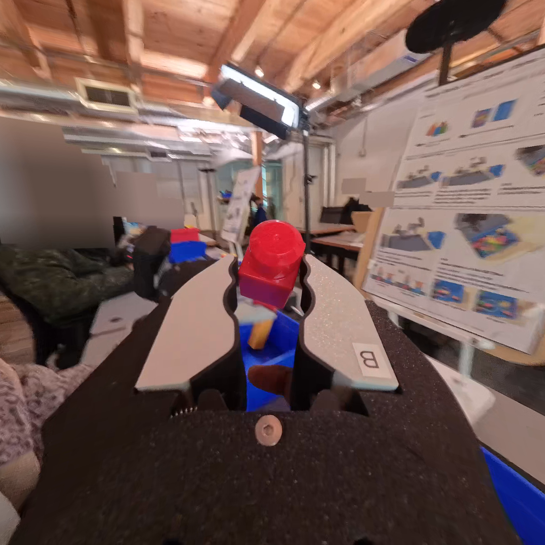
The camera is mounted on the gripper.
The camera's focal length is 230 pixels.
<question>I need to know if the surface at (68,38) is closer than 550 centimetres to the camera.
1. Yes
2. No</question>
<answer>1. Yes</answer>
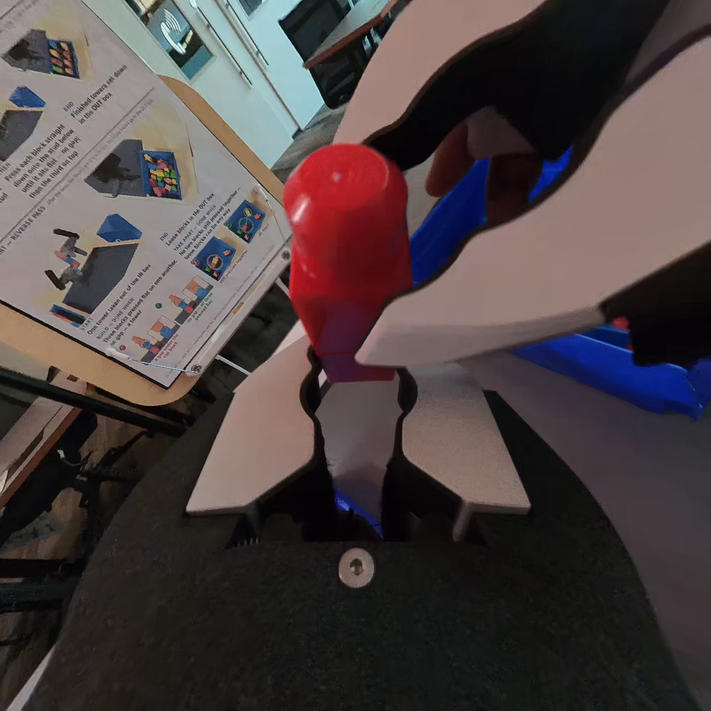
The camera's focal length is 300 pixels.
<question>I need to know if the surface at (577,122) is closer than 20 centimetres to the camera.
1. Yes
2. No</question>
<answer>1. Yes</answer>
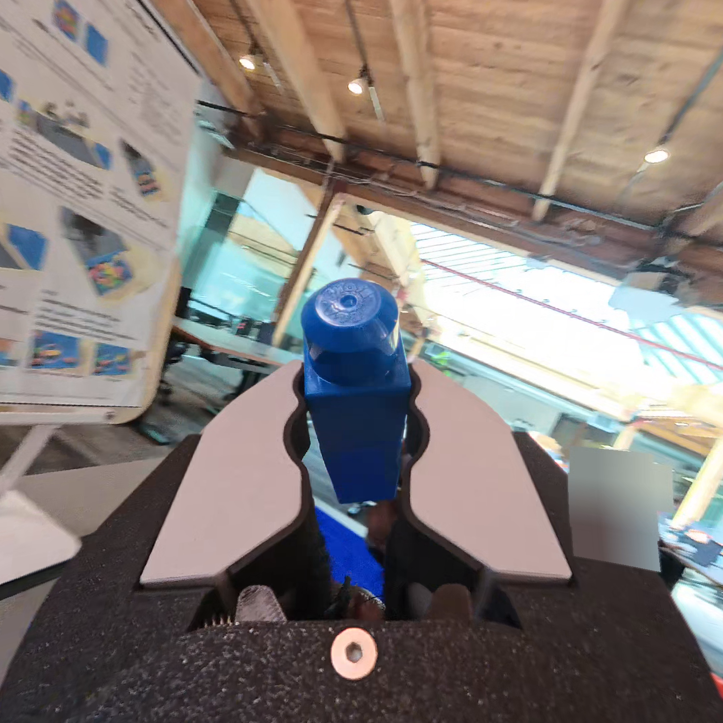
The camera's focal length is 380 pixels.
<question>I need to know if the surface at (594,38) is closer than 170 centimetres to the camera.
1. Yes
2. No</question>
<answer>2. No</answer>
